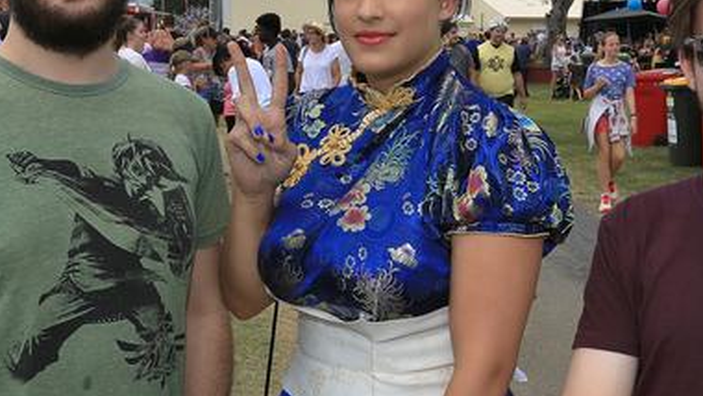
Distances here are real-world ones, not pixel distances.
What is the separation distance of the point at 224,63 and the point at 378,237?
433 inches

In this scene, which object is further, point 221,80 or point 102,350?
point 221,80

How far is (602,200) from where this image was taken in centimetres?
1010

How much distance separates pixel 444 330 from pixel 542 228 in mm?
270

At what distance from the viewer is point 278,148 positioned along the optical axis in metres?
2.01

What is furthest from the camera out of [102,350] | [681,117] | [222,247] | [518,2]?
[518,2]

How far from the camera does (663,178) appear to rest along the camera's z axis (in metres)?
12.1

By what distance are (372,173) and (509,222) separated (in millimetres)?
297

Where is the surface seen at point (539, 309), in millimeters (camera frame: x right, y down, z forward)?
(1172, 697, 6461)

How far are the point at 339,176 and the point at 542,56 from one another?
37241 mm

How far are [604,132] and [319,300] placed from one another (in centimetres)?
846

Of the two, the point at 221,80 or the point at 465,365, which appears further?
the point at 221,80

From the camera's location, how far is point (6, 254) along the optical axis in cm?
170

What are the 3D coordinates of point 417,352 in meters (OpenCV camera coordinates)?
(0.12, 0.29, 1.94)

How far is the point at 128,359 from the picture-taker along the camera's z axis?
5.98ft

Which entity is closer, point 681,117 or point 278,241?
point 278,241

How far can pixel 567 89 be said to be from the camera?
29.0 metres

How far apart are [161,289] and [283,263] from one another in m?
0.25

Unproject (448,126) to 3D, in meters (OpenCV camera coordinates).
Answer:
(0.18, -0.13, 1.93)

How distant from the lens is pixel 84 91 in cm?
185

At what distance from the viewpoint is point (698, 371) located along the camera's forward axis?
1.68 meters

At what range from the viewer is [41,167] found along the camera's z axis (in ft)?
5.72

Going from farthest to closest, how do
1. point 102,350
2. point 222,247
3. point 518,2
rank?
point 518,2
point 222,247
point 102,350
